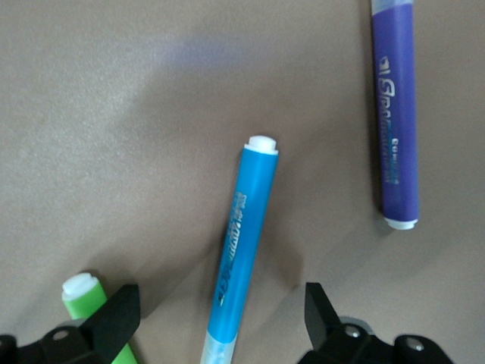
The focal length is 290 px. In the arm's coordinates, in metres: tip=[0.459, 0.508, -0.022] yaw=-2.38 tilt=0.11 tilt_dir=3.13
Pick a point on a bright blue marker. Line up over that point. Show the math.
Bright blue marker: pixel (241, 254)
Where the gripper would land: (225, 289)
Offset right in the picture: about 0.008 m
Offset up in the picture: about 0.032 m
Picture right, in the arm's axes = (cos(yaw), sin(yaw)) = (cos(-2.38), sin(-2.38)) = (-0.724, -0.690)
Picture up, in the arm's axes = (-sin(yaw), cos(yaw)) = (0.690, -0.724)
Move = offset right * picture right + offset up * picture up = 0.008 * (-0.724, -0.690) + 0.032 * (0.690, -0.724) = (0.016, -0.029) m
Target = tip + move = (0.459, 0.508) + (0.016, -0.029) = (0.475, 0.479) m
Length of the move = sqrt(0.016^2 + (-0.029)^2) = 0.033 m
Lined up to begin with (within 0.02 m)? 0.033 >= 0.02, so no
